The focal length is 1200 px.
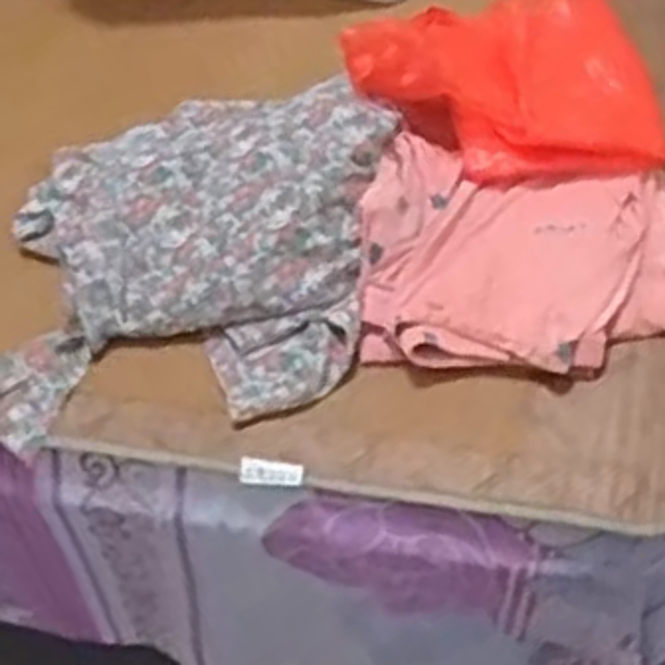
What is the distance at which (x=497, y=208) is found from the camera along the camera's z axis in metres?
1.04

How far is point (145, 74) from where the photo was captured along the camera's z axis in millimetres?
1210

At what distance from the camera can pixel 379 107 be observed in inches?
40.74

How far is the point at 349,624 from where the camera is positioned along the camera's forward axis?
1.07m

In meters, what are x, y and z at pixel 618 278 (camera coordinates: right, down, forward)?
(0.239, -0.045, 0.987)

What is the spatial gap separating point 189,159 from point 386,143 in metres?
0.17

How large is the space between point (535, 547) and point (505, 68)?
438 millimetres

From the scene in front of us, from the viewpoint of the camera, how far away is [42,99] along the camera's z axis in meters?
1.21

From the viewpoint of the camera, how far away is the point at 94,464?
0.97m

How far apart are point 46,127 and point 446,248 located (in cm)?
43.1

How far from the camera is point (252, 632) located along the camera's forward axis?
110.5cm

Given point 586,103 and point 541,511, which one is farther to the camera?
point 586,103

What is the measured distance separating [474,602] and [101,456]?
12.70 inches

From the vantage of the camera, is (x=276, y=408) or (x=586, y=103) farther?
(x=586, y=103)

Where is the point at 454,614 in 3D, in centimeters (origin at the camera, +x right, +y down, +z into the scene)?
(10.2, 23.6, 100.4)

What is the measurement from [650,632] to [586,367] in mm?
218

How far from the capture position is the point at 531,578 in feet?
2.99

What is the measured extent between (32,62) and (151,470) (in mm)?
503

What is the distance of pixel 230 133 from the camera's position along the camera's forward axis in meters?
1.07

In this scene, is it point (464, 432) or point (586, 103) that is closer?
point (464, 432)

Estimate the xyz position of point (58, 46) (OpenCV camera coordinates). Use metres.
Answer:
(-0.280, -0.294, 1.245)
